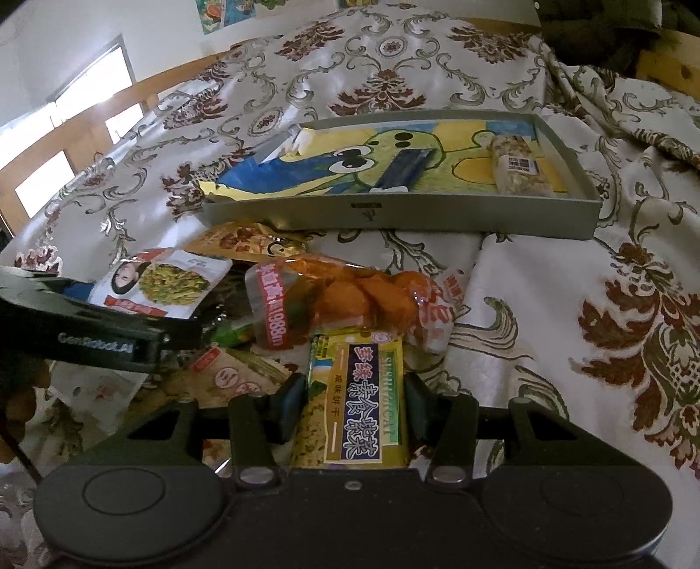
The scene depth at point [587, 303] is 17.3 centimeters.
The scene depth at point [294, 211] is 26.6 centimeters.
The scene depth at point [214, 240] is 26.2 centimeters.
